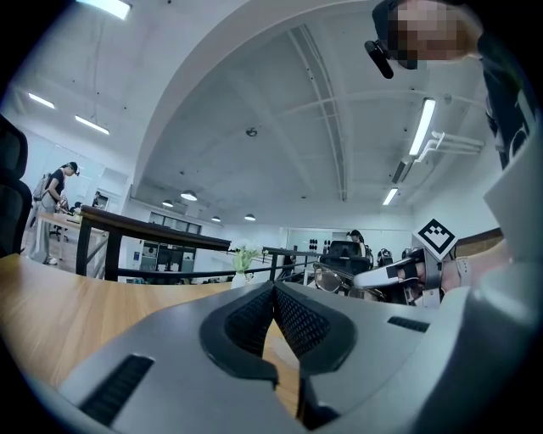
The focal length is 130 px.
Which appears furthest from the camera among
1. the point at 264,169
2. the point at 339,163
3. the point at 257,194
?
the point at 257,194

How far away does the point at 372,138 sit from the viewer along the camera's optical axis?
2.183 m

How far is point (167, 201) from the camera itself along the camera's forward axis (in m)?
4.993

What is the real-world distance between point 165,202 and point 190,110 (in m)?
4.463

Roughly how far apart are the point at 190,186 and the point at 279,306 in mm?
6425

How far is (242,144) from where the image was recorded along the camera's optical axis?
307.7cm

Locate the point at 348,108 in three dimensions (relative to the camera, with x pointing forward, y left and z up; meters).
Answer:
(1.679, -1.383, 1.961)

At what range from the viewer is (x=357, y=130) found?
212.3 cm

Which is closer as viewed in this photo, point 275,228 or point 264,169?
point 264,169

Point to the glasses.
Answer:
[334, 278]

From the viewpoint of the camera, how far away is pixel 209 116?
2.293 m

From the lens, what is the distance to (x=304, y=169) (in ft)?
12.420

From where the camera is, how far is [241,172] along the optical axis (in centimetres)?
423.1

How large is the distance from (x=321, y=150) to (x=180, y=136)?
3882mm

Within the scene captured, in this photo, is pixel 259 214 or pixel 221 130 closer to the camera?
pixel 221 130

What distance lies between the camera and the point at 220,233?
21.677 feet

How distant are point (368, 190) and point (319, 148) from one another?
2.802 metres

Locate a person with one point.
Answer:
(57, 190)

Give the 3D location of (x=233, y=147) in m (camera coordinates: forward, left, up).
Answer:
(3.211, 1.033, 1.935)
